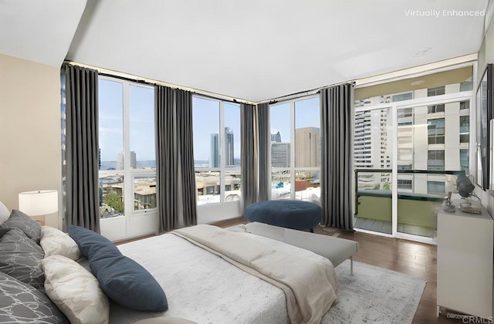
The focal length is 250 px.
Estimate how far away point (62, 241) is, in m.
1.61
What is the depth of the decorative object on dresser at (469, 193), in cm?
209.4
